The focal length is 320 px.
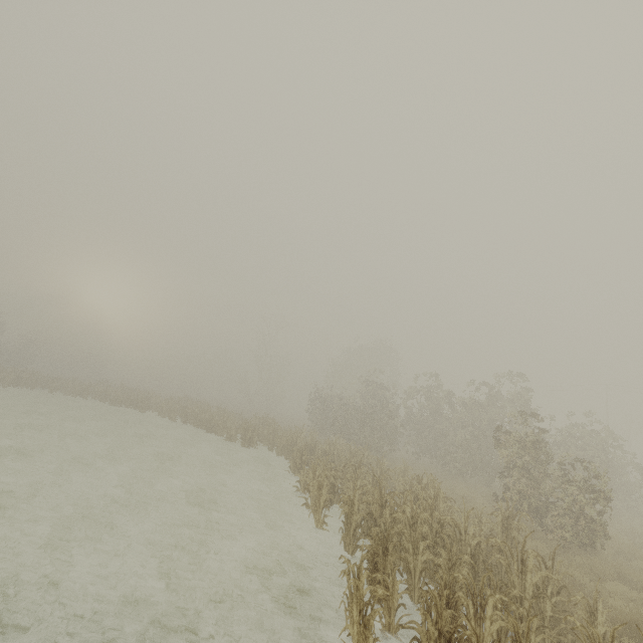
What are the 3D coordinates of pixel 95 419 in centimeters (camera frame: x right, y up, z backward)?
(-1671, -726, -2381)

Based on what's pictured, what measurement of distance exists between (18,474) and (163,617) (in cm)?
913

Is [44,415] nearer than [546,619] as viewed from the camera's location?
No

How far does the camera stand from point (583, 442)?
63.6ft

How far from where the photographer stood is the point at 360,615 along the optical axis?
4.48m

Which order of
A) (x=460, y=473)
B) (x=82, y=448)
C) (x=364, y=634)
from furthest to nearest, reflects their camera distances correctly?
(x=460, y=473) > (x=82, y=448) > (x=364, y=634)

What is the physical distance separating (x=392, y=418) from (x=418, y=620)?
1717 centimetres

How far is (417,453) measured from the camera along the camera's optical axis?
2367cm

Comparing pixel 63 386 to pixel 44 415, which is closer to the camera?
pixel 44 415

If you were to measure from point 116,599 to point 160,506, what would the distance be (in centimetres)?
477

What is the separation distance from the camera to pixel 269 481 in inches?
608

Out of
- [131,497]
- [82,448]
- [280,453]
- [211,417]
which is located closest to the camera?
[131,497]

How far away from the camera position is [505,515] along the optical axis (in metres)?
8.57

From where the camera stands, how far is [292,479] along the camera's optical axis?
1577 centimetres

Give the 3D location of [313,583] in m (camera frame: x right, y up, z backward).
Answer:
(-0.17, -5.99, -7.36)

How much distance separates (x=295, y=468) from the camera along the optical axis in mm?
15719

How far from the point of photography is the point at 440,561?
622 centimetres

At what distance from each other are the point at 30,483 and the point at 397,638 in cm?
1170

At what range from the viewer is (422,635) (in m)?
4.21

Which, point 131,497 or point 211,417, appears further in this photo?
point 211,417

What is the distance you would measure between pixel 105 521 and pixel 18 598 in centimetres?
338
